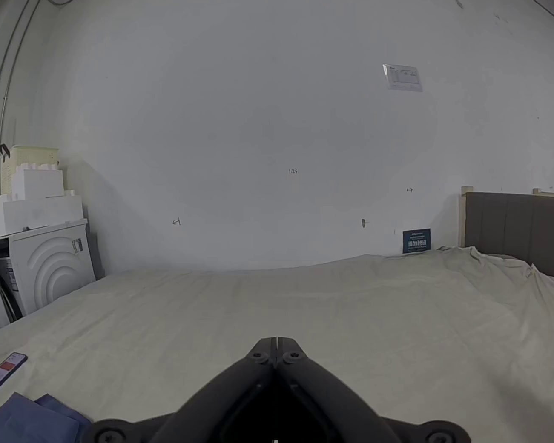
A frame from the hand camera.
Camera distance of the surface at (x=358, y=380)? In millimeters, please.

around 360 millimeters

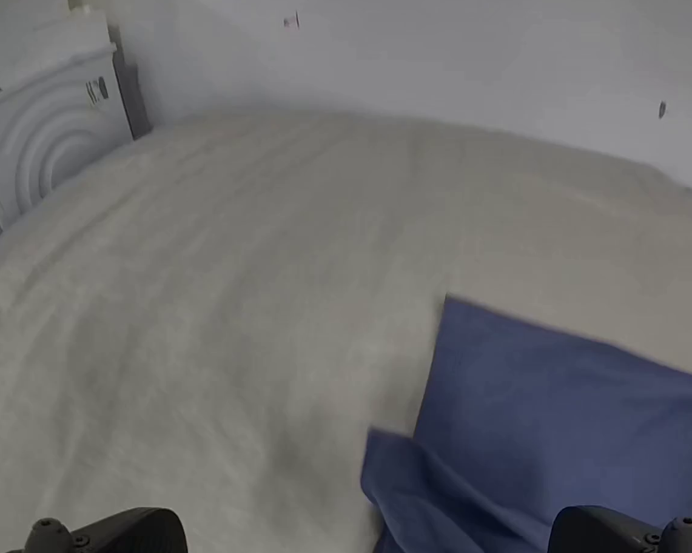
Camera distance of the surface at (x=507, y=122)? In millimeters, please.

around 772 millimeters

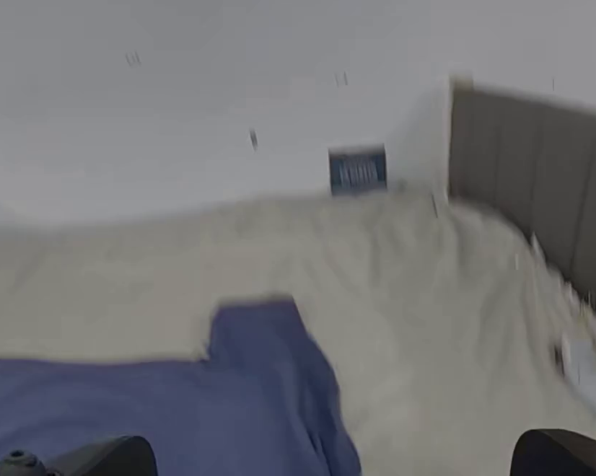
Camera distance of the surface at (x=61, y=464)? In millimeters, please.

around 71 millimeters

